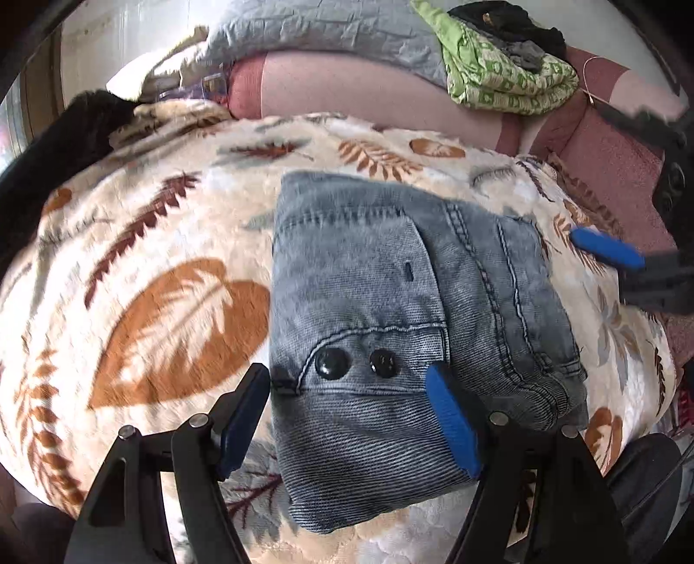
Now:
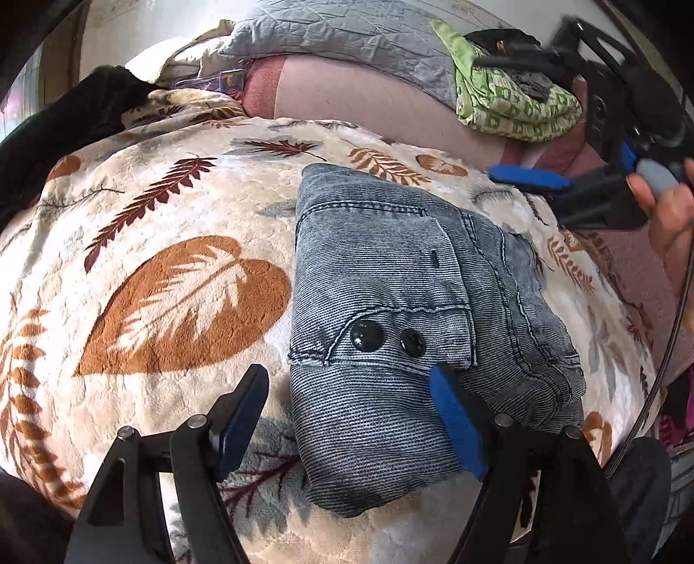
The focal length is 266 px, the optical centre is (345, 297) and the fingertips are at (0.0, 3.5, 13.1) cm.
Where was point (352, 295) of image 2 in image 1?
[317, 322]
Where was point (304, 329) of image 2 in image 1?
[276, 358]
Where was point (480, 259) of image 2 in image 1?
[466, 260]
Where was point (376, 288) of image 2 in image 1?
[343, 311]
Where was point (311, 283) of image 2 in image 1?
[280, 311]
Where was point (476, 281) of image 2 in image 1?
[460, 289]
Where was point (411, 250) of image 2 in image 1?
[383, 265]
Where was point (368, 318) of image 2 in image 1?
[333, 344]
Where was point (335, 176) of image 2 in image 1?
[309, 184]
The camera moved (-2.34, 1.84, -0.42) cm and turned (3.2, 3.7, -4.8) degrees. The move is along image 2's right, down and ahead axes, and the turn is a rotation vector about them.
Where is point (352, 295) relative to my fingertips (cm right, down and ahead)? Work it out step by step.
Same point in image 1: (317, 322)
Lens distortion: small
With the camera's turn undone = (317, 322) rotated by (-3.2, -3.7, 4.8) degrees = (297, 334)
Disparity in x = 297 - 352 = -55 px
Pixels from centre = 297 - 345 = -48 px
Depth = (focal length × move right - pixels from centre × move ahead) / disparity = (266 × (-2.34) - (-48) × (-0.42)) / (-55) = (-622.44 - 20.16) / (-55) = -642.6 / (-55) = 11.7 cm
Right of the camera = (x - centre x) × depth / focal length = (352 - 345) × 11.7 / 266 = 0.3 cm
Down from the camera = (y - centre y) × depth / focal length = (295 - 297) × 11.7 / 266 = -0.1 cm
Offset = (right, down, depth) - fingertips = (0.3, -0.1, 11.7) - (0.0, 3.5, 13.1) = (0.3, -3.6, -1.4) cm
Between the fingers? no
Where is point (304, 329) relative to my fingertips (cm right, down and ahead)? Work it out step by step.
Same point in image 1: (276, 358)
Lens distortion: small
With the camera's turn undone = (276, 358) rotated by (-3.2, -3.7, 4.8) degrees = (251, 368)
Disparity in x = 251 - 304 = -53 px
Pixels from centre = 251 - 345 = -94 px
Depth = (focal length × move right - pixels from centre × move ahead) / disparity = (266 × (-2.34) - (-94) × (-0.42)) / (-53) = (-622.44 - 39.48) / (-53) = -661.92 / (-53) = 12.5 cm
Right of the camera = (x - centre x) × depth / focal length = (304 - 345) × 12.5 / 266 = -1.9 cm
Down from the camera = (y - centre y) × depth / focal length = (329 - 297) × 12.5 / 266 = 1.5 cm
Offset = (right, down, depth) - fingertips = (-1.9, 1.5, 12.5) - (0.0, 3.5, 13.1) = (-1.9, -2.0, -0.6) cm
Between the fingers? no
